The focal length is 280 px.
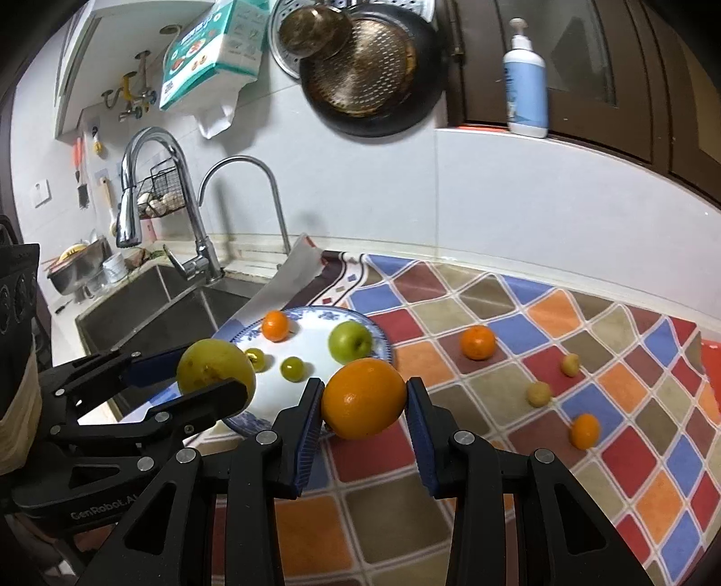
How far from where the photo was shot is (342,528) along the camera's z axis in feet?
0.54

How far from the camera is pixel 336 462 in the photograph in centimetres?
21.7

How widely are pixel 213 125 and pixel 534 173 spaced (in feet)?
1.85

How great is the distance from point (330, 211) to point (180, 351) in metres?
0.39

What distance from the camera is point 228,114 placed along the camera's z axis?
1.194 ft

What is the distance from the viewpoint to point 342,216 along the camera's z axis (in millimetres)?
468

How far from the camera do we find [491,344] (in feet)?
0.93

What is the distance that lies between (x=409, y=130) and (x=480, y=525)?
0.42m

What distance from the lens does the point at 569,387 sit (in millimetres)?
243

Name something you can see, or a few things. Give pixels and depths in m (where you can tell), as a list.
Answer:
- pan (370,68)
- lotion bottle (525,86)
- small tangerine (275,326): 0.341 m
- green apple (350,341): 0.290 m
- small orange fruit (585,432): 0.175 m

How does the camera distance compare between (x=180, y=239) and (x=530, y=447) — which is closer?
(x=530, y=447)

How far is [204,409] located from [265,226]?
527mm

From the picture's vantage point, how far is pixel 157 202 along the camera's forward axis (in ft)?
1.82

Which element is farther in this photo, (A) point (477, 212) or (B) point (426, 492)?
(A) point (477, 212)

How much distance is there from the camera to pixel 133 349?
0.40 meters

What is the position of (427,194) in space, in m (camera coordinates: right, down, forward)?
(0.094, -0.171, 0.382)

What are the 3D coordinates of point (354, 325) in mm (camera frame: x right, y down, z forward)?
(-10, 17, 300)

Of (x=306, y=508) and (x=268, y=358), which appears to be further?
(x=268, y=358)
